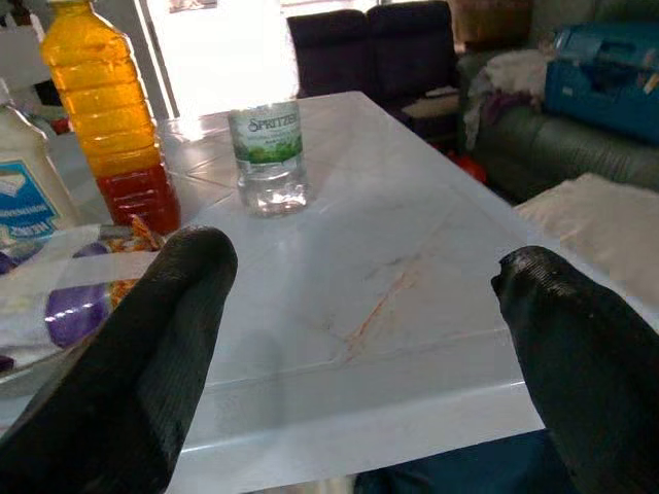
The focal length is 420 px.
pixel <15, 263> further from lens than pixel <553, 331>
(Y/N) Y
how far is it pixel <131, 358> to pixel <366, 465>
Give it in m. 0.158 meters
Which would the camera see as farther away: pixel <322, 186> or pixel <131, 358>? Pixel <322, 186>
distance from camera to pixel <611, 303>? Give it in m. 0.073 meters
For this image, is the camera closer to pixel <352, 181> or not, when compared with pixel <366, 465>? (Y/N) N
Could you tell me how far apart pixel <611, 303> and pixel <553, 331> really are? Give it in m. 0.012 meters
